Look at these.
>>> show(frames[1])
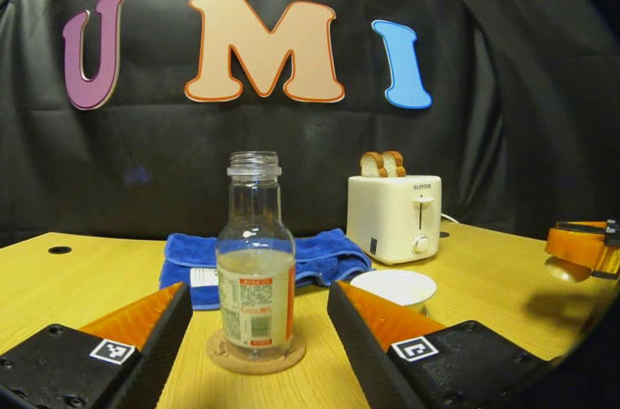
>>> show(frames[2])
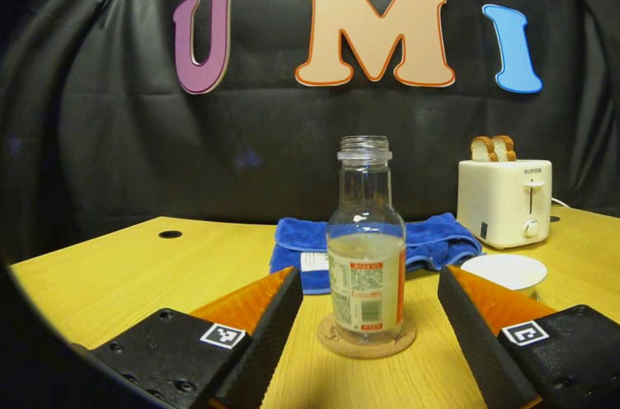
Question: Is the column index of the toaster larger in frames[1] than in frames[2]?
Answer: No

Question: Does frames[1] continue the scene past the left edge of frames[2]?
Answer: No

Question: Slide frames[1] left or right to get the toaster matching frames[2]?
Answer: Right

